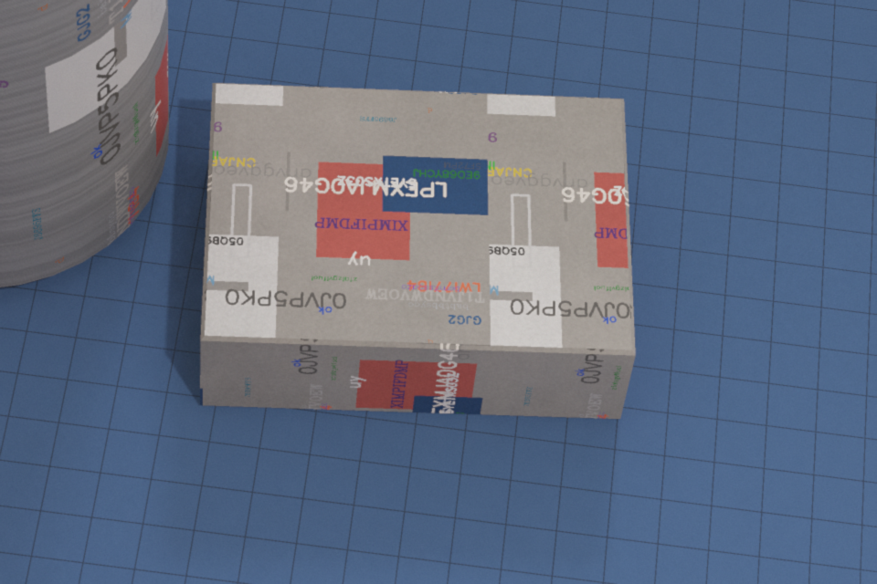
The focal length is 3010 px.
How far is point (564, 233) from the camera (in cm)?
62.3
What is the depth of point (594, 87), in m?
0.678
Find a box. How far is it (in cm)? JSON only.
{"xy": [417, 253], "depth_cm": 61.8}
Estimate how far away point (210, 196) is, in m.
0.622
